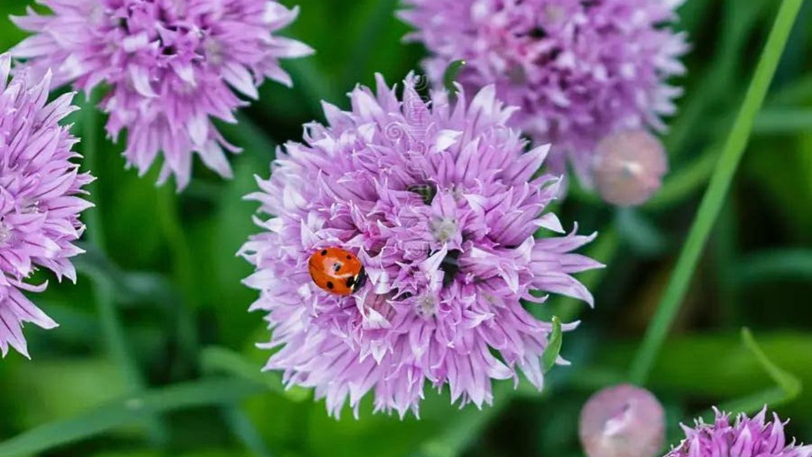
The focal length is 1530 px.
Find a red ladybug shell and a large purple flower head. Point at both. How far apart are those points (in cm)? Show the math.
Red ladybug shell: at (336, 271), depth ~ 17.3 cm
Large purple flower head: at (412, 251), depth ~ 17.8 cm
Offset in the image plane ~ 0.9 cm
Depth offset = 17.8 - 17.3 = 0.5 cm
Total distance = sqrt(offset in the image plane**2 + depth offset**2) = sqrt(0.9**2 + 0.5**2) = 1.0 cm
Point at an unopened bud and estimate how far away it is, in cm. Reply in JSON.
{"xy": [629, 167], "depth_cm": 20.6}
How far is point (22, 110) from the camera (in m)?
0.183
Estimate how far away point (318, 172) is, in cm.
18.3
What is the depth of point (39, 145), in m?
0.181
